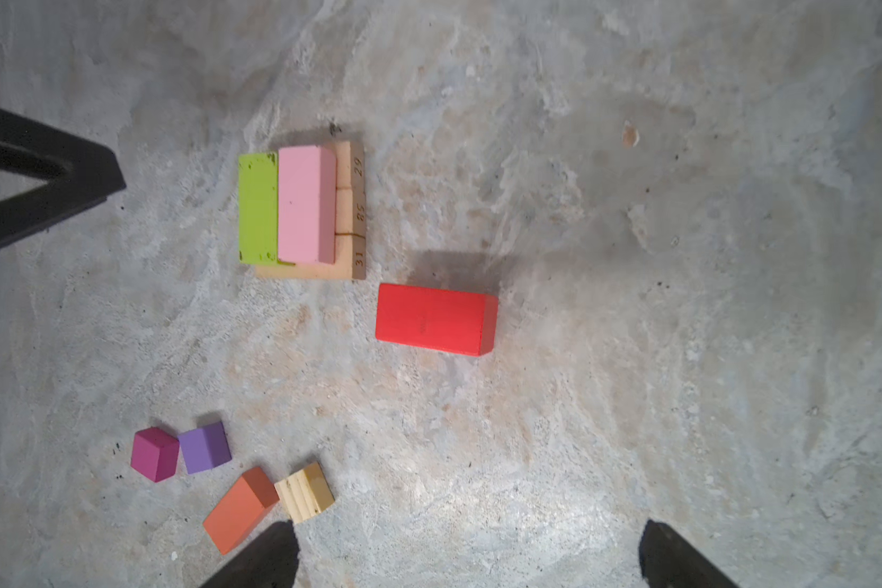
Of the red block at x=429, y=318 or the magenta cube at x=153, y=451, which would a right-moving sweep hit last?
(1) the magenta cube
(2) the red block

2

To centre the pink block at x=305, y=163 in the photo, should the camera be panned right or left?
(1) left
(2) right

1

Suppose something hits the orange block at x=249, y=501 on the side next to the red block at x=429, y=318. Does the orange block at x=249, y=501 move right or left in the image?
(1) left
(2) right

1

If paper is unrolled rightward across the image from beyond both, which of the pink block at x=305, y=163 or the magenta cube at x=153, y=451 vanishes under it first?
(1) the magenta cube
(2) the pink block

1

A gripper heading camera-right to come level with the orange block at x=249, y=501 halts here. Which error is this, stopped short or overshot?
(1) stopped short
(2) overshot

2

